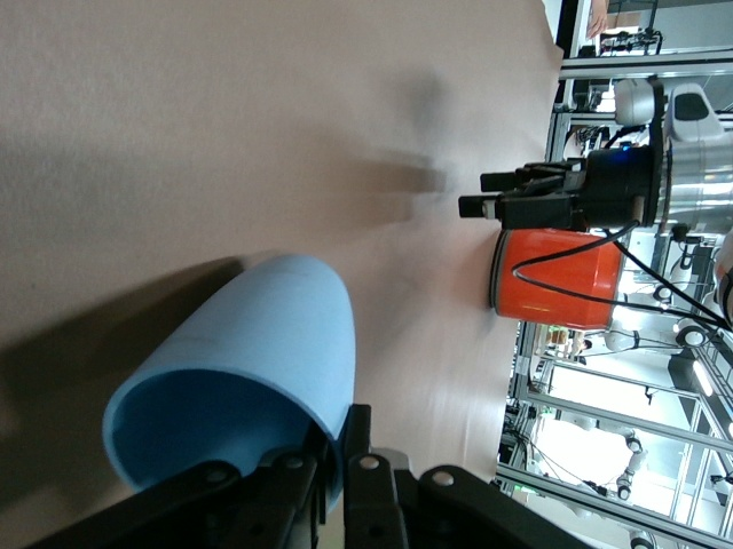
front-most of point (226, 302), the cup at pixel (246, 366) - The cup at pixel (246, 366)
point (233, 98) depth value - 196 millimeters
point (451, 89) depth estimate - 456 millimeters
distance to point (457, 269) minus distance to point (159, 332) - 404 millimeters
